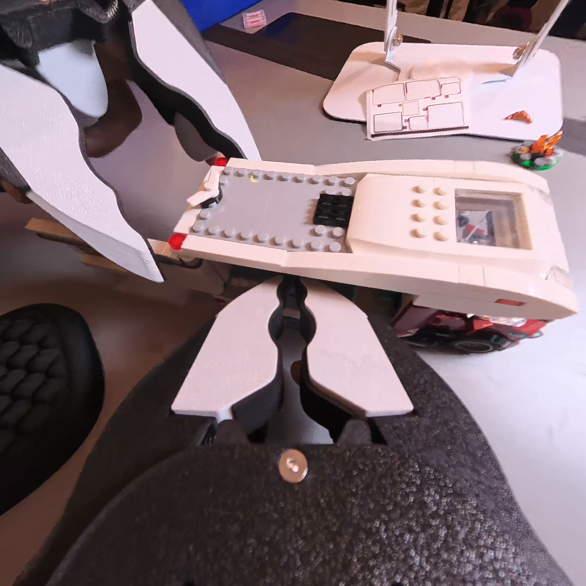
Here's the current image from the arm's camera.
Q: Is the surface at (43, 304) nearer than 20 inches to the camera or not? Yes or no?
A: Yes.
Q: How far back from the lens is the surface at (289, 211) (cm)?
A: About 11.6 centimetres.
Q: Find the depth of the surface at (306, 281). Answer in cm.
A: It's about 11.7 centimetres away.
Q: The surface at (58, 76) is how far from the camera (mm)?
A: 108 millimetres, roughly.
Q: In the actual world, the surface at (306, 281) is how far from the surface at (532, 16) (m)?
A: Looks like 2.524 metres.
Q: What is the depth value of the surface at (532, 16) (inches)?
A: It's about 56.9 inches away.
